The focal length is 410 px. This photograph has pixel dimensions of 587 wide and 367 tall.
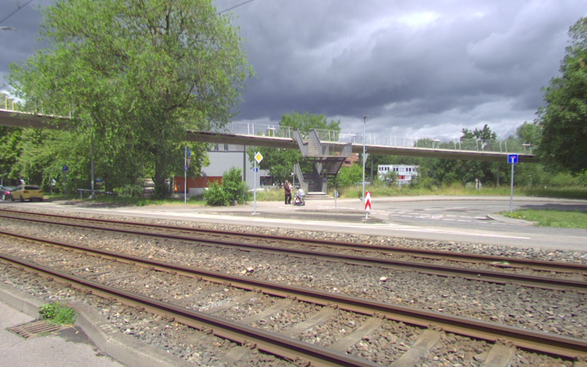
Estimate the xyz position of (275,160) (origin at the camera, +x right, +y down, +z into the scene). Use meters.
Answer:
(-3.02, -3.61, 65.48)

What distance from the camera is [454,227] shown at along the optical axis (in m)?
15.0

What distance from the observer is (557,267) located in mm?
6907

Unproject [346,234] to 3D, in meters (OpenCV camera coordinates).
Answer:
(1.51, 1.41, 11.94)

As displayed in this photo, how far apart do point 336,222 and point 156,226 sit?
7040 millimetres

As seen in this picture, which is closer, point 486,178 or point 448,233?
point 448,233

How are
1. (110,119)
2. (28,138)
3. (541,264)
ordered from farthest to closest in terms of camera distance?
(28,138) > (110,119) > (541,264)

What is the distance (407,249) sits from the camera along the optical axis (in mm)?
8328

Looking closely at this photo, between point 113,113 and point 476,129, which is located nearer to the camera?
point 113,113

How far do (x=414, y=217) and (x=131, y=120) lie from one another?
66.9 ft

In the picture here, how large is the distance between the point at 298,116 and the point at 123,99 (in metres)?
45.9

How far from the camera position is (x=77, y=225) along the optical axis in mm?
15620

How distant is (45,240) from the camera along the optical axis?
11.4 metres

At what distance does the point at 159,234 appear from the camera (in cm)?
1234

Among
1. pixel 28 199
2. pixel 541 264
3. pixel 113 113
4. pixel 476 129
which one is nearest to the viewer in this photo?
pixel 541 264

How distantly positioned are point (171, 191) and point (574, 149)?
26.7 m

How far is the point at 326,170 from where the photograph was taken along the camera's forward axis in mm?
35176

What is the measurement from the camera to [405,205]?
2966 cm

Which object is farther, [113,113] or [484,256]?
[113,113]

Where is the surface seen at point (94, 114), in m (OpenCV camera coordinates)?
(-13.47, -4.51, 26.77)

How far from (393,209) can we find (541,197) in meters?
15.7

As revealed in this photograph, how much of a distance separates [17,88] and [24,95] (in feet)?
4.88

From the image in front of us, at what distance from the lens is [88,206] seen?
97.9 feet
